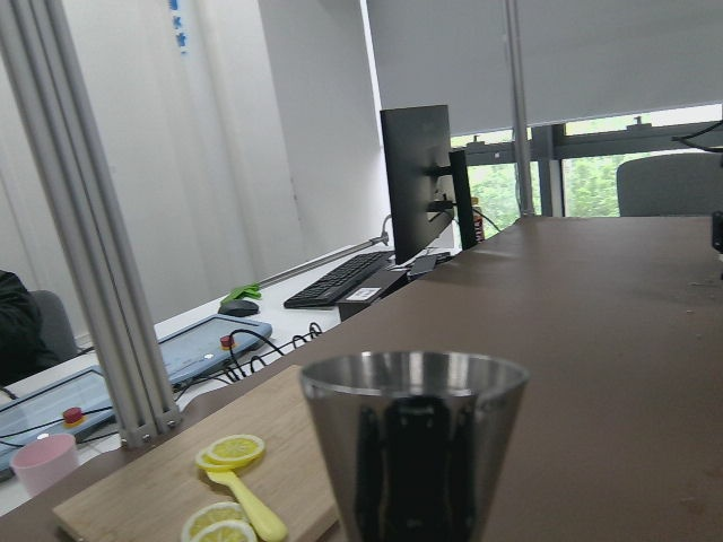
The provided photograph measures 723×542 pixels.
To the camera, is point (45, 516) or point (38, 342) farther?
point (38, 342)

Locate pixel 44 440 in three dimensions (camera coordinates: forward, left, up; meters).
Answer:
(0.721, 0.437, -0.230)

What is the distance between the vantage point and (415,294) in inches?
39.33

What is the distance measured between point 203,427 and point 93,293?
0.193 m

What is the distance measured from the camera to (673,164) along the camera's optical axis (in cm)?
207.9

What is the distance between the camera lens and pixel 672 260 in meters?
0.971

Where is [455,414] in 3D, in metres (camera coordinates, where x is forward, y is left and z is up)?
(0.147, -0.026, -0.040)

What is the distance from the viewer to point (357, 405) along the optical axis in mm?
147

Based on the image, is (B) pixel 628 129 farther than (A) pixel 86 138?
Yes

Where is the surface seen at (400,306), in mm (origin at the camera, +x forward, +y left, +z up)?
(942, -69, -58)

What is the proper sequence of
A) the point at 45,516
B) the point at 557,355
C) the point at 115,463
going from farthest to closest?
1. the point at 557,355
2. the point at 115,463
3. the point at 45,516

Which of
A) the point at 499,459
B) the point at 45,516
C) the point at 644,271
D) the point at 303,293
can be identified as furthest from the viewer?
the point at 303,293

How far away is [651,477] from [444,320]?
0.435 meters

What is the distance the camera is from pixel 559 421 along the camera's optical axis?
0.540m

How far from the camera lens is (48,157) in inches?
20.97

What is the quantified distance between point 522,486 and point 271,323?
858 mm

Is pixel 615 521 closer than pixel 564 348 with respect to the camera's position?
Yes

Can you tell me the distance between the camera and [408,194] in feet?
3.664

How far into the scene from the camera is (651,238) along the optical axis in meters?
1.127

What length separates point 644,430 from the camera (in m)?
0.506

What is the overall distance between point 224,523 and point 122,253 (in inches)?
12.58

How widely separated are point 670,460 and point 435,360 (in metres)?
0.375

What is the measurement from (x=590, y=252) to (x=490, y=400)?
1.033m
